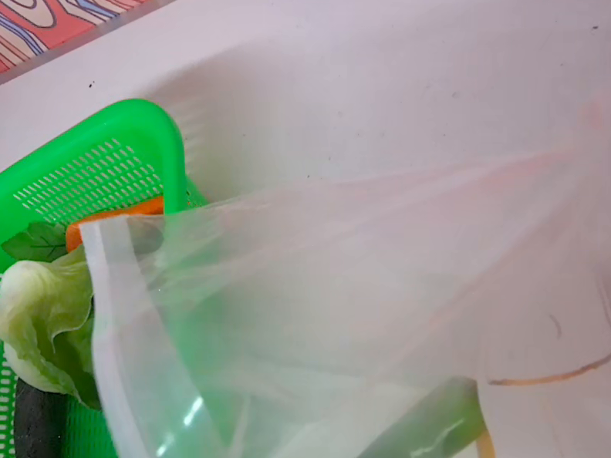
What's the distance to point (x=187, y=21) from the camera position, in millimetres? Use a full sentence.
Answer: From the viewpoint of this photo, point (x=187, y=21) is 516 millimetres away.
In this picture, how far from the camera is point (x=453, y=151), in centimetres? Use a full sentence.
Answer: The z-distance from the camera to point (x=453, y=151) is 35.1 centimetres.
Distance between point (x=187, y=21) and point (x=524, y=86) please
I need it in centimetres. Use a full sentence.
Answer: The straight-line distance between point (x=187, y=21) and point (x=524, y=86) is 32.4 centimetres.
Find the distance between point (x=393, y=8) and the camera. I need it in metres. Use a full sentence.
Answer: In this image, the depth of point (x=393, y=8) is roughly 0.406 metres.
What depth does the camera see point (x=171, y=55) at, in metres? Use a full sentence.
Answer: The depth of point (x=171, y=55) is 0.513 metres.
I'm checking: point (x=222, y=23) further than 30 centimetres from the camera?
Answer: yes
